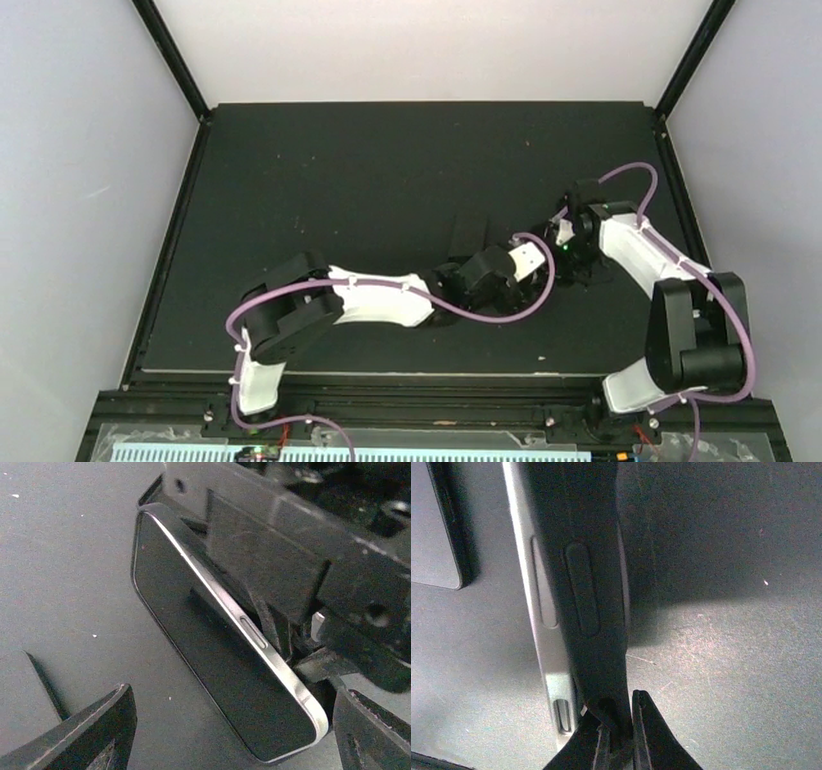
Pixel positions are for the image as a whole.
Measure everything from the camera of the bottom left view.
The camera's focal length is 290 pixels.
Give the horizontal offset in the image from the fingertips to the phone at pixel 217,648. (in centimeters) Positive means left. 0.9
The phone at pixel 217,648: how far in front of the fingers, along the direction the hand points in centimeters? 5.0
